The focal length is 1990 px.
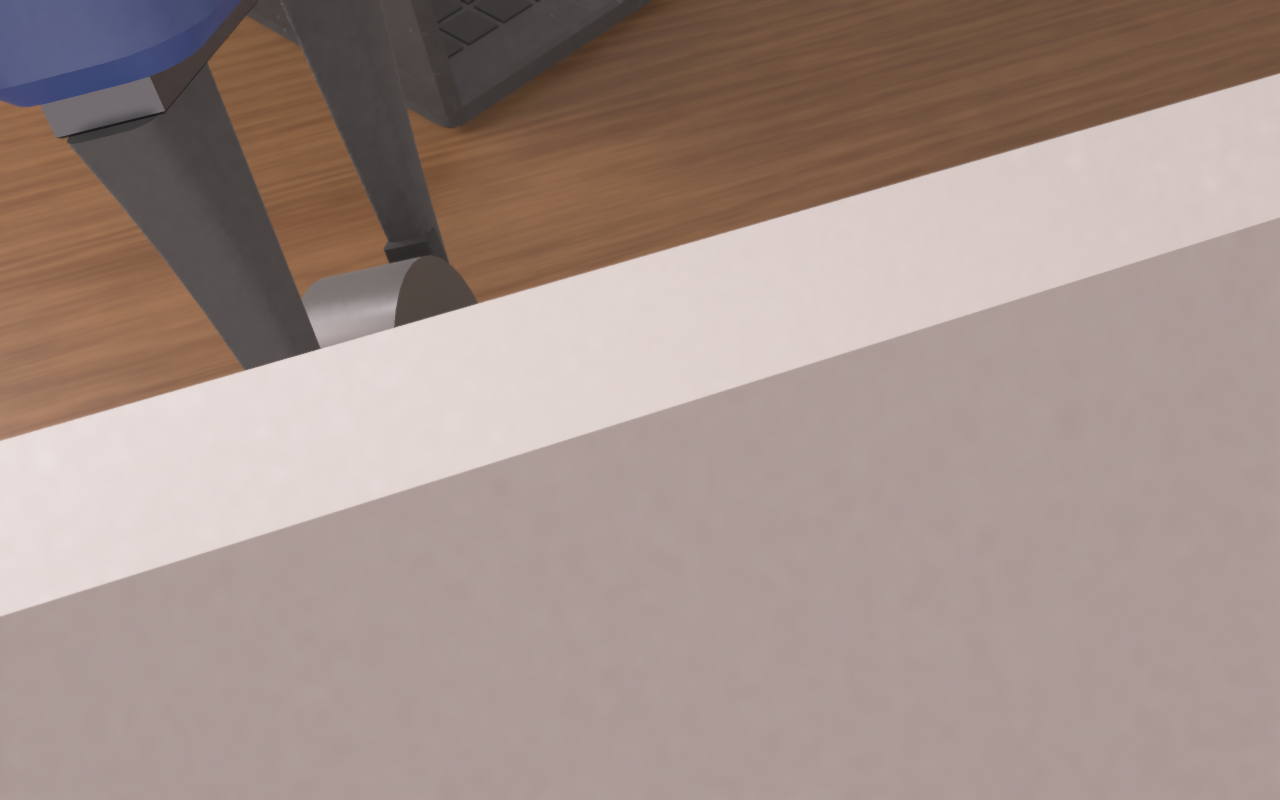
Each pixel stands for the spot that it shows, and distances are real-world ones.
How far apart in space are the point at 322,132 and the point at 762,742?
0.54 metres

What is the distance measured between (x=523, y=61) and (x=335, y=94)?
0.40 metres

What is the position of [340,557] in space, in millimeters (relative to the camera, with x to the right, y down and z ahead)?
(-27, 14, 176)

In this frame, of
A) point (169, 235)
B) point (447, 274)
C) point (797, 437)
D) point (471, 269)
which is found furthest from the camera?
point (471, 269)

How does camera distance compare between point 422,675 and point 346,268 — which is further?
point 346,268

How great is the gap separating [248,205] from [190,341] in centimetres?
37.8

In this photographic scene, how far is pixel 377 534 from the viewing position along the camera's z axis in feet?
0.58

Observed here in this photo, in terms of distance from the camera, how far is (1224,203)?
201mm

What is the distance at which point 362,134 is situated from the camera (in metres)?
0.35

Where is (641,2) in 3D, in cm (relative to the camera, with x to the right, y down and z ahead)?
(0.1, -15.7, 78.3)

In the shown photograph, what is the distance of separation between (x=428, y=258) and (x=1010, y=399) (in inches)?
6.34

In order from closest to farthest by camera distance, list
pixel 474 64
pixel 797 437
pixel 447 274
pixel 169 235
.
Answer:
pixel 797 437 < pixel 169 235 < pixel 447 274 < pixel 474 64

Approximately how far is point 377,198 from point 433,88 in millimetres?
365

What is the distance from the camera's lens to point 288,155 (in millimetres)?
722

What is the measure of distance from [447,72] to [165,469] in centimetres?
54.9

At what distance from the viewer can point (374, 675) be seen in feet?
0.62

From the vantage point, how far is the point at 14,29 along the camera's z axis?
252 millimetres

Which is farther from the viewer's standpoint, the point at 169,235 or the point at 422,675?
the point at 169,235

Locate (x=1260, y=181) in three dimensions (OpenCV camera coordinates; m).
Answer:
(0.064, -0.022, 0.204)

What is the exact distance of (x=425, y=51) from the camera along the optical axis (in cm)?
69.5

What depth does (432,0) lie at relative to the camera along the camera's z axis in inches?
30.27

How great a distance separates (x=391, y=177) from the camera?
354 mm
